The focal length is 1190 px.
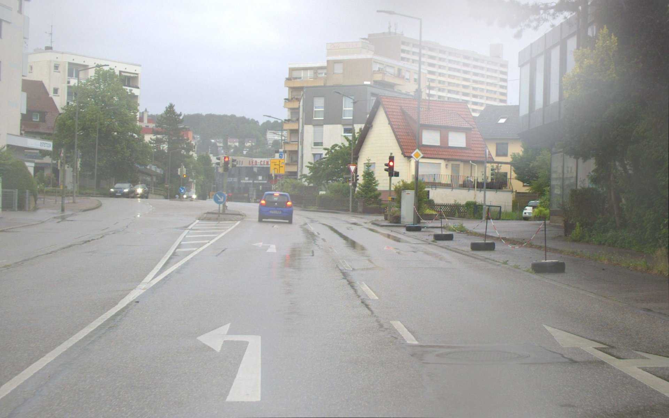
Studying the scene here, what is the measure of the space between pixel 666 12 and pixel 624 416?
15490 mm

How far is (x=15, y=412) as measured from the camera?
26.1 ft

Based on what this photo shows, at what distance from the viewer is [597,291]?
59.2 ft

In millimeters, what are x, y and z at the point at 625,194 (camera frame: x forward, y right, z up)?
(33791, 8305, 280)

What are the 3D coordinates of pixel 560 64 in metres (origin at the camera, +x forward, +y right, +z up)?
(45.07, 8.62, 5.26)

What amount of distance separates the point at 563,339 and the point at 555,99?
33.8 meters

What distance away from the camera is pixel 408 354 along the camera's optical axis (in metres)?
11.0

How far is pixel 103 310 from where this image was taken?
14.3 meters

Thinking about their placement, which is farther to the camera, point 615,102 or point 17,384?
point 615,102

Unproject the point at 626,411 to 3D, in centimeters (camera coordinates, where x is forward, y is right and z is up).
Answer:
(825, 204, -142)

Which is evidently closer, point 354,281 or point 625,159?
point 354,281

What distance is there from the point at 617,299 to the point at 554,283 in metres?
3.15

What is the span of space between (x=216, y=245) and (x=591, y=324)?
57.1 ft

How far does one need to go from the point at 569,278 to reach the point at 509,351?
371 inches

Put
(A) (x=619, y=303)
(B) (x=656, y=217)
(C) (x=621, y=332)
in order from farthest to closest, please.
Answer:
(B) (x=656, y=217)
(A) (x=619, y=303)
(C) (x=621, y=332)

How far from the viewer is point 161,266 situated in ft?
71.9

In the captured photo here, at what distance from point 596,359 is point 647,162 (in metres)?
21.7

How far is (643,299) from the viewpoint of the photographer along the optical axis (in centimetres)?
1647

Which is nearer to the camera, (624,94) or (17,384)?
(17,384)

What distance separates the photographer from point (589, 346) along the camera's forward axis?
1160 centimetres

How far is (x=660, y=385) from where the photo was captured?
30.2 feet

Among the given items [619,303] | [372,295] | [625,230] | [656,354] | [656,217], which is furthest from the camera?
[625,230]

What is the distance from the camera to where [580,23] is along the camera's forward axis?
118 feet
